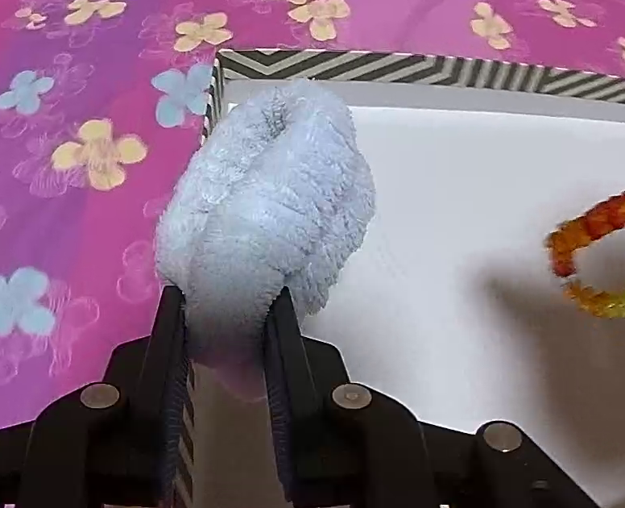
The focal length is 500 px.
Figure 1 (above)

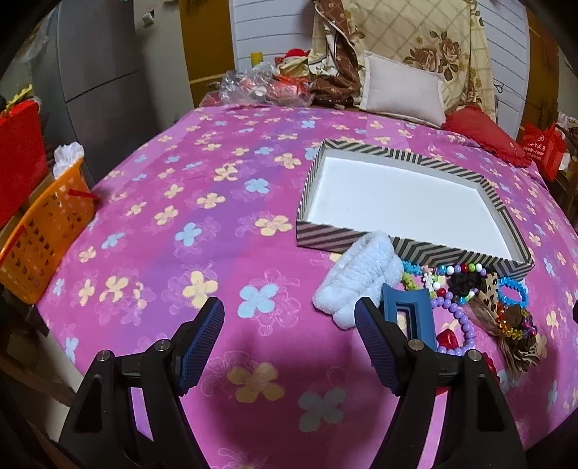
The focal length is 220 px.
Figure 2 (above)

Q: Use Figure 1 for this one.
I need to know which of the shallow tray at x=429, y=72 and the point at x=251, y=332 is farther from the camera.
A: The shallow tray at x=429, y=72.
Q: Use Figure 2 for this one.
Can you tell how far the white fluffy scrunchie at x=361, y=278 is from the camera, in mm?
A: ~166 mm.
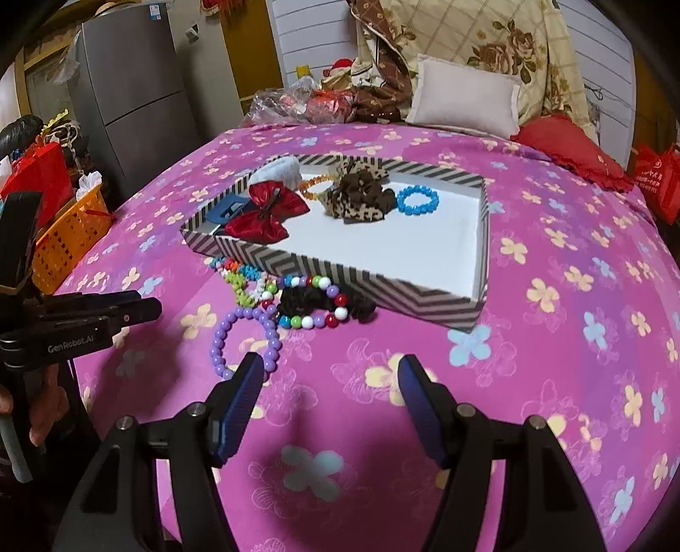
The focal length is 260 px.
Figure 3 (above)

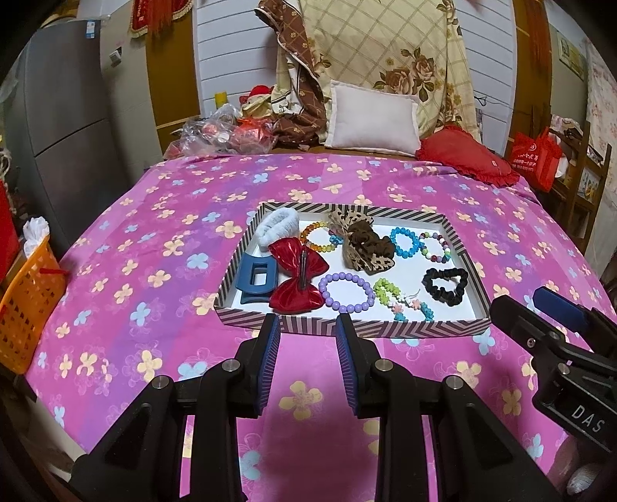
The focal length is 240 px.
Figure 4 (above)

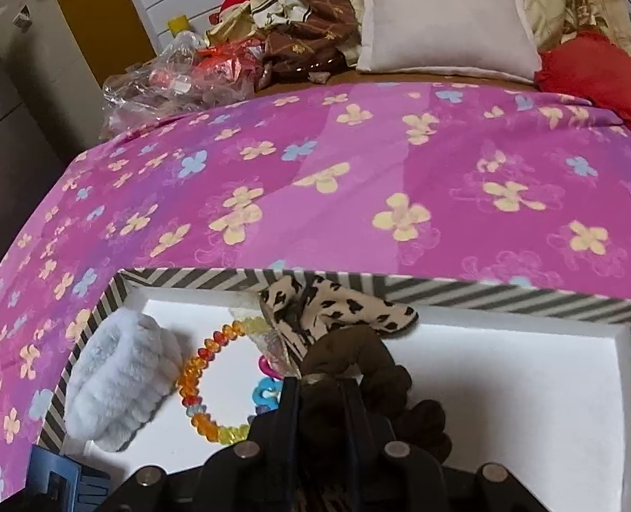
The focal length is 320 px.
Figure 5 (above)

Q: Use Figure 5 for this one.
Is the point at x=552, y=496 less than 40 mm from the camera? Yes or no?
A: No.
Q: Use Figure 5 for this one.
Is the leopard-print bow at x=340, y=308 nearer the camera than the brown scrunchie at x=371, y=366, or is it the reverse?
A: The brown scrunchie.
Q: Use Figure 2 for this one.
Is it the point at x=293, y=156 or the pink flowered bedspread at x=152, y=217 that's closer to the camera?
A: The pink flowered bedspread at x=152, y=217.
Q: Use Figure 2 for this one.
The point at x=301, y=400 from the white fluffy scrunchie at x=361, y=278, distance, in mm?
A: ~107 mm.
